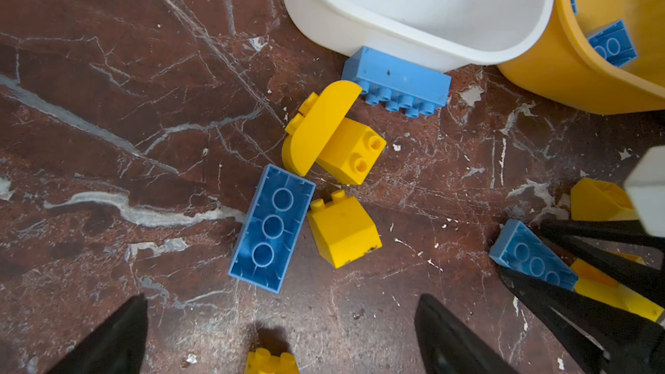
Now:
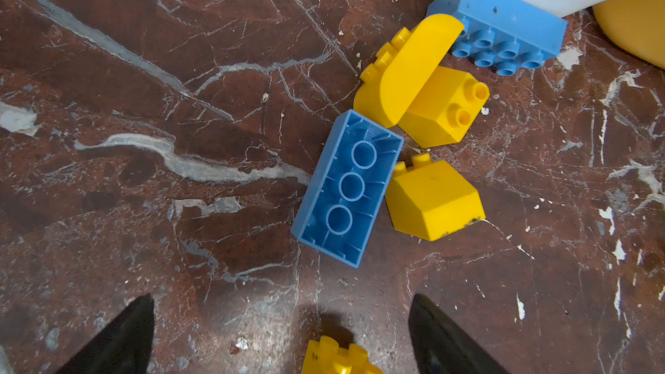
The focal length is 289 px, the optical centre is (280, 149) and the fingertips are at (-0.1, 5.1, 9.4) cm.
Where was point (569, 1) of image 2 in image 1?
[445, 64]
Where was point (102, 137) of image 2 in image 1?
[67, 196]
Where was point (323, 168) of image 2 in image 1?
[248, 213]
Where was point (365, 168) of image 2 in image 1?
[284, 211]
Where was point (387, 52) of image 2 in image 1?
[297, 115]
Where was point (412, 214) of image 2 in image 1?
[324, 245]
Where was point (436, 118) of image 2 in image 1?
[341, 166]
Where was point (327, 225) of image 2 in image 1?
[253, 260]
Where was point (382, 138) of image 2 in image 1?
[298, 184]
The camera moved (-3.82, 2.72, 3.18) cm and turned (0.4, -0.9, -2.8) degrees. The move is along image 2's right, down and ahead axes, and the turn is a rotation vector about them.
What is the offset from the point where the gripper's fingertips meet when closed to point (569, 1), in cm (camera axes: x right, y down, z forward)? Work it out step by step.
Same point in image 1: (445, 64)
Lens distortion: small
Without the rotation = (445, 64) rotated by (-0.4, 0.9, 2.8) degrees = (455, 74)
Shift in x = 455 − 569 = -114 px
Pixels from centre = 455 − 280 = 175 px
Depth = (focal length × move right − pixels from centre × move ahead) ÷ shift = (289 × (-3.82) − 175 × 3.18) ÷ (-114) = (-1103.98 − 556.5) ÷ (-114) = -1660.48 ÷ (-114) = 14.6 cm
Right of the camera ≈ 14.7 cm
Down from the camera ≈ -7.0 cm
From the fingertips = (right, down, depth) − fingertips = (14.7, -7.0, 14.6) − (-0.1, 5.1, 9.4) = (14.8, -12.1, 5.2) cm
Between the fingers? no
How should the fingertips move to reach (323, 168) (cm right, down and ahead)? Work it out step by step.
Same point in image 1: (248, 213)
Lens distortion: small
Without the rotation = (248, 213) rotated by (-0.4, 0.9, 2.8) degrees = (249, 213)
Shift in x = 249 − 323 = -74 px
Pixels from centre = 249 − 280 = -31 px
Depth = (focal length × move right − pixels from centre × move ahead) ÷ shift = (289 × (-3.82) − (-31) × 3.18) ÷ (-74) = (-1103.98 − (-98.58)) ÷ (-74) = -1005.4 ÷ (-74) = 13.6 cm
Right of the camera = (x − centre x) × depth ÷ focal length = (323 − 280) × 13.6 ÷ 289 = 2.0 cm
Down from the camera = (y − centre y) × depth ÷ focal length = (168 − 149) × 13.6 ÷ 289 = 0.9 cm
From the fingertips = (right, down, depth) − fingertips = (2.0, 0.9, 13.6) − (-0.1, 5.1, 9.4) = (2.1, -4.2, 4.2) cm
Between the fingers? no
